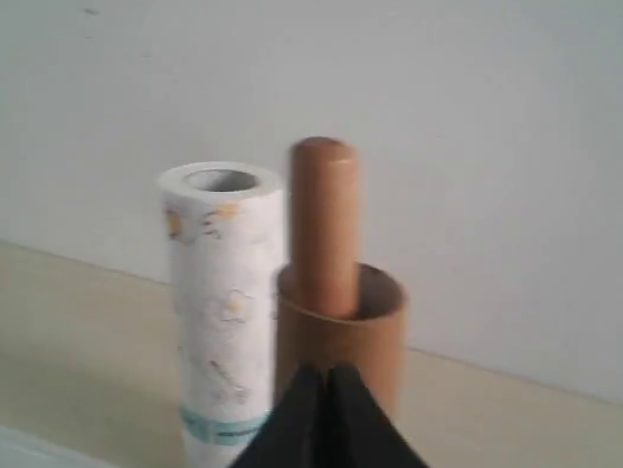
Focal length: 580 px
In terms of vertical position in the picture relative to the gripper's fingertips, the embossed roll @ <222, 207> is further up.
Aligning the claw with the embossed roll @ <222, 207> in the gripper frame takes 0.06 m to the left and 0.03 m down.
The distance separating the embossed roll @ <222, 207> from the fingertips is 0.24 m.
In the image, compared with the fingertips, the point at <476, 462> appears lower.
